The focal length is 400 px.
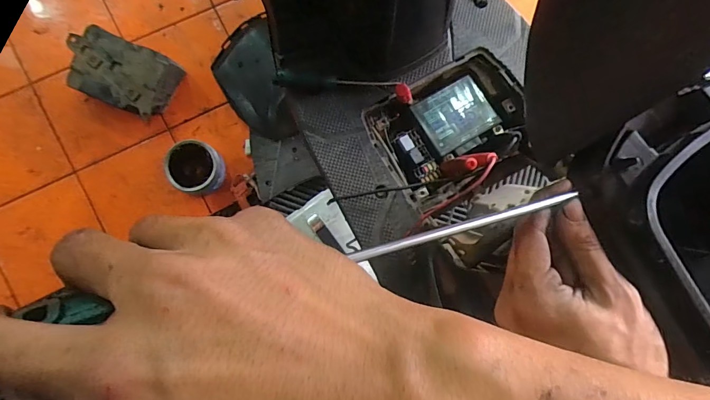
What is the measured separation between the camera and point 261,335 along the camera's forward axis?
0.372 ft

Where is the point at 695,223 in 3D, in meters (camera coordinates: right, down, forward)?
(0.253, 0.017, 0.299)

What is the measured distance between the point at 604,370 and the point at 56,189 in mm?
1030

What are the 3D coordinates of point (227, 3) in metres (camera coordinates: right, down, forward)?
(-0.284, -0.437, 0.897)

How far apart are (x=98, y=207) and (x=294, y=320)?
0.888m

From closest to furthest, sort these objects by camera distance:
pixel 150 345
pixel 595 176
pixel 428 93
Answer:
pixel 150 345 → pixel 595 176 → pixel 428 93

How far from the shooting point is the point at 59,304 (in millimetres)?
139

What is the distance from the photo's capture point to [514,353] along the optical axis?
0.405 ft

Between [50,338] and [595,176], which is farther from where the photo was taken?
[595,176]

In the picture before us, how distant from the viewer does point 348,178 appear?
0.564m

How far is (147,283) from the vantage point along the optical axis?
11.1 cm

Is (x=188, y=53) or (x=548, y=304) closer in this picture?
(x=548, y=304)

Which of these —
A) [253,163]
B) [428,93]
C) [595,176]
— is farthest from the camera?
[253,163]

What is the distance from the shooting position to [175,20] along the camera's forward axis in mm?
860

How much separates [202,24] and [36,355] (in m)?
0.915

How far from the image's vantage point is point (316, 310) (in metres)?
0.125

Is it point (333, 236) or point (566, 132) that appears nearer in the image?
point (566, 132)

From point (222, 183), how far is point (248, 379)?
0.768 m

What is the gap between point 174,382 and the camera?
0.341 ft

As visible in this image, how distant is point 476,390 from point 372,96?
50.7cm

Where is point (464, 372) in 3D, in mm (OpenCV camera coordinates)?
(32, 51, 119)

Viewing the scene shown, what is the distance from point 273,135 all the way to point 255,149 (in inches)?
1.93

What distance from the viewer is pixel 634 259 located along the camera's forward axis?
0.836ft
